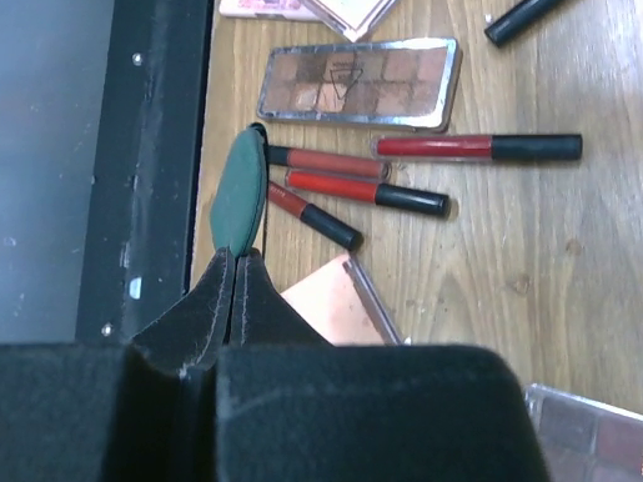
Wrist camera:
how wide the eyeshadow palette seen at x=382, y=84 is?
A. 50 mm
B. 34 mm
A
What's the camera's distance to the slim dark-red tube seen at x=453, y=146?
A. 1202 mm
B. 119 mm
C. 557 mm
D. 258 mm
D
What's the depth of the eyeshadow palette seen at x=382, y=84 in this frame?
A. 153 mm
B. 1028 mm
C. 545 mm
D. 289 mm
D
